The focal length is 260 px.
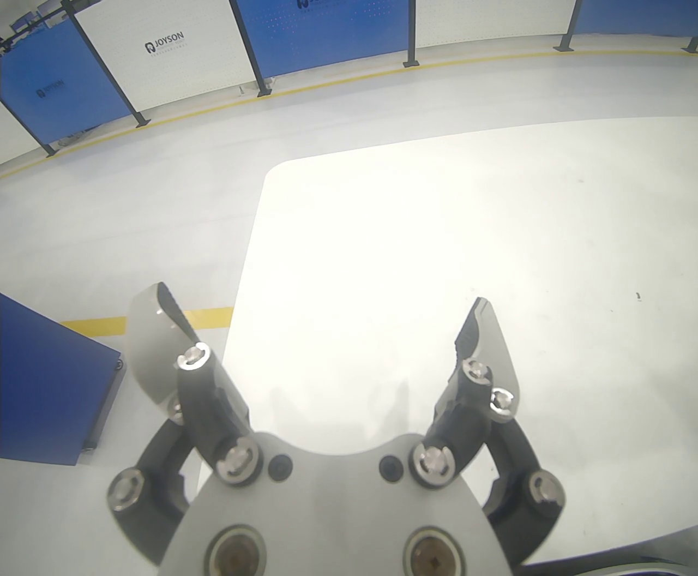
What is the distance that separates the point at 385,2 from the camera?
2104 mm

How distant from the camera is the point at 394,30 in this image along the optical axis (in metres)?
2.306

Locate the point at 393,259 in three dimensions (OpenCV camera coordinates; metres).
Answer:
(0.074, -0.038, 0.354)

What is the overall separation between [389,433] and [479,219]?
30.9 centimetres

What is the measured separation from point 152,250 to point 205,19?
2389 mm

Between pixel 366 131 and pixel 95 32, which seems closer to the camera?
pixel 366 131

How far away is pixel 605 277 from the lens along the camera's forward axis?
28.8 centimetres

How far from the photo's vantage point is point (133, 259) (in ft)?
5.329

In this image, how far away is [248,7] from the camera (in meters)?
2.180

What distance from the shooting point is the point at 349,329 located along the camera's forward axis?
0.306m

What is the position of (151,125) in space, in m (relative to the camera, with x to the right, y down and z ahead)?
(-2.262, -1.954, 2.991)

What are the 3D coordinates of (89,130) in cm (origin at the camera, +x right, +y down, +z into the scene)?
(-347.7, -218.0, 333.8)

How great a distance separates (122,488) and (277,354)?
0.795 feet

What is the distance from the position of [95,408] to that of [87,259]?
3.930 feet

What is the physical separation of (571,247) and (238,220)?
5.432 ft

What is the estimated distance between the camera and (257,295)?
0.357 m

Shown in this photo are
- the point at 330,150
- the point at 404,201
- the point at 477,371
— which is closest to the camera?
the point at 477,371

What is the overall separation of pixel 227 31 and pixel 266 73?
1.657ft

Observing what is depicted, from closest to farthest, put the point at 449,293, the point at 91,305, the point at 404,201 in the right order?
the point at 449,293 → the point at 404,201 → the point at 91,305

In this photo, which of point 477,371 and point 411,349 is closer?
point 477,371

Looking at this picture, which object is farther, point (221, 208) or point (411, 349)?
point (221, 208)

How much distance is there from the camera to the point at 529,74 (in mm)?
2055

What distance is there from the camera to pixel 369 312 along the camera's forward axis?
0.315m
